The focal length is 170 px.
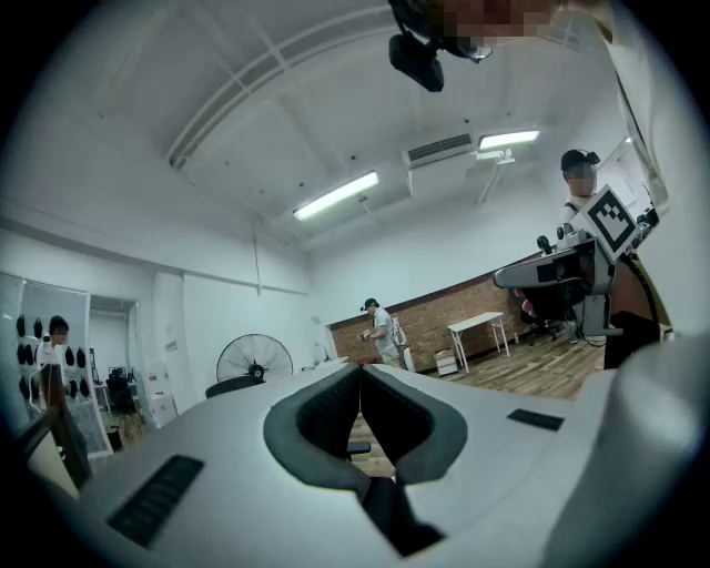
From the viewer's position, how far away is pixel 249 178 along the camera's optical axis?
185.1 centimetres

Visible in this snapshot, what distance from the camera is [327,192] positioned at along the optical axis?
192.6cm

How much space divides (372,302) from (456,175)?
7.479 feet

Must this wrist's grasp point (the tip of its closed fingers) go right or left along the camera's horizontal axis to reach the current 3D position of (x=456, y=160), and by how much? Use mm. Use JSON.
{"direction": "right", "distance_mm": 1266}

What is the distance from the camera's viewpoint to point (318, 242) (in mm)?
3479

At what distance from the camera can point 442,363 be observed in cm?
244.1

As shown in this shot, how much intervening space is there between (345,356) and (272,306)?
182.8cm

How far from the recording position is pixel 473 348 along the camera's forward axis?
8.532 feet

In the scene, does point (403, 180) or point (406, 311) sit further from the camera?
point (406, 311)

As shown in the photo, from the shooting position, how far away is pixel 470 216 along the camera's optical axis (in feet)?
9.245

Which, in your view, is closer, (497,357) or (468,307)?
(497,357)

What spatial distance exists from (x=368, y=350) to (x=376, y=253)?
1.926m

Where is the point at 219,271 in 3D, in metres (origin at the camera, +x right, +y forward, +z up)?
(-1.634, 1.645, 0.133)

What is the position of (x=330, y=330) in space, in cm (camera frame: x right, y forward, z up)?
(-59.7, 346.9, -101.4)

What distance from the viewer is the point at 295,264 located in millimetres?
3274

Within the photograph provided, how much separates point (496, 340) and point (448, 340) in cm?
88.7

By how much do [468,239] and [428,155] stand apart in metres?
1.858

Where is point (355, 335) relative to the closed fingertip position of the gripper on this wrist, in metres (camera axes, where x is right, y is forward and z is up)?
(-0.060, 3.198, -1.024)

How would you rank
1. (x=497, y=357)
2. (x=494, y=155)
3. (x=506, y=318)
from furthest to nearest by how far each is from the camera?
(x=506, y=318)
(x=497, y=357)
(x=494, y=155)

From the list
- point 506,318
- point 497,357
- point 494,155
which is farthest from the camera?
point 506,318

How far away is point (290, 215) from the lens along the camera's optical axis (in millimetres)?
2566

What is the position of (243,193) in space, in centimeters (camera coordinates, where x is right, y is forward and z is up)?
(-169.0, 202.6, 131.5)

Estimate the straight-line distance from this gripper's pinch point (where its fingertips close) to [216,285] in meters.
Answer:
2.210

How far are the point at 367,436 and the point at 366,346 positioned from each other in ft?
5.851

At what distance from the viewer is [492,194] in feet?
8.910

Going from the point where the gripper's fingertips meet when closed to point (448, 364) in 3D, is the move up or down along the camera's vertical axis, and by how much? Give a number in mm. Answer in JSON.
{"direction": "down", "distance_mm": 1291}
